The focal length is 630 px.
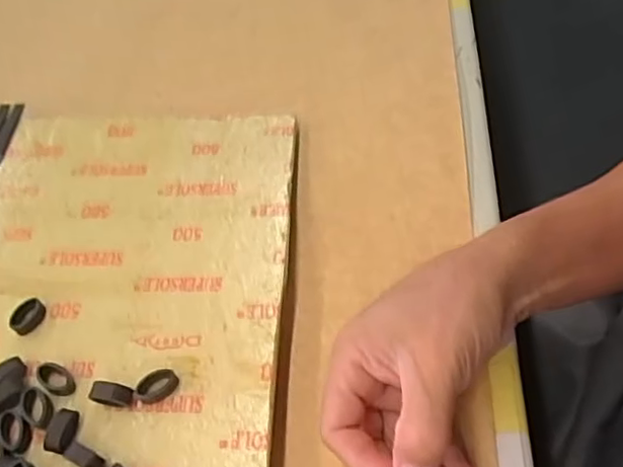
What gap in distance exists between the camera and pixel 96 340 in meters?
0.359

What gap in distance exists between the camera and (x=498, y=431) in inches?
12.95

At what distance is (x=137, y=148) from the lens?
1.459 feet

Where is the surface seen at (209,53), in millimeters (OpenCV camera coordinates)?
(-85, -149, 519)

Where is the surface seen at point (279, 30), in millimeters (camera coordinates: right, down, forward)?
(-27, -167, 518)

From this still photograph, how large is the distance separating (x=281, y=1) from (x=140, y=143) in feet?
0.620

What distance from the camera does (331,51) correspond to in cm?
49.5

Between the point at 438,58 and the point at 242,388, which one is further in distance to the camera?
the point at 438,58

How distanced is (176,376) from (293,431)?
70mm

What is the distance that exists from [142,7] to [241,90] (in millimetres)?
145

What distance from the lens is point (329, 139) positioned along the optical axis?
1.461 feet

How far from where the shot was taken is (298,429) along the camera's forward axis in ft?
1.125

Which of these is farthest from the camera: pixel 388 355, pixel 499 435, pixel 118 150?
pixel 118 150

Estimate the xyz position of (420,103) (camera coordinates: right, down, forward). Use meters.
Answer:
(0.078, -0.093, 0.454)

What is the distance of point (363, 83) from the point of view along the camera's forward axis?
18.43 inches

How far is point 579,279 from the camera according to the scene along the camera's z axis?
328mm

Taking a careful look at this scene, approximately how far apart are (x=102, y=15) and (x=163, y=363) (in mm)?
340

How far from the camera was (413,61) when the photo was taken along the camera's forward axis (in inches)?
18.81

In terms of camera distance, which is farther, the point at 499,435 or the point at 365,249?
the point at 365,249

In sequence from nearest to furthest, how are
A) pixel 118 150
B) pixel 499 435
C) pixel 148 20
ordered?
pixel 499 435, pixel 118 150, pixel 148 20

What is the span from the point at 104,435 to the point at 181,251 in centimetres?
11.6

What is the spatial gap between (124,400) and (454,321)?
0.176 m

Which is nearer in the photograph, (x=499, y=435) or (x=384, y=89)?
(x=499, y=435)
